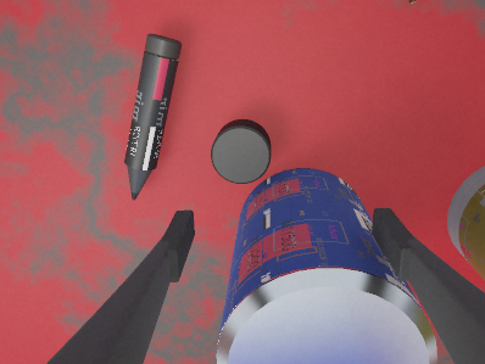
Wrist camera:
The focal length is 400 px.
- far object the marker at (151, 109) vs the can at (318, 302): the marker
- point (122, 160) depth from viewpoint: 23.1cm
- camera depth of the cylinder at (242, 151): 20.4cm
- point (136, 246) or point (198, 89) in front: point (198, 89)
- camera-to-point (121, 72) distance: 21.4cm
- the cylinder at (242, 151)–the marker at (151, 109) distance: 5.0cm
